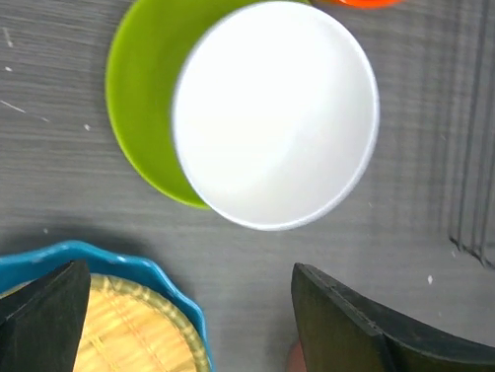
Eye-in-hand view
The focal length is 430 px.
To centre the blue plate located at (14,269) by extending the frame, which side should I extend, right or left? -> Left.
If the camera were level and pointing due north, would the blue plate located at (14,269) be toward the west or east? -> West.
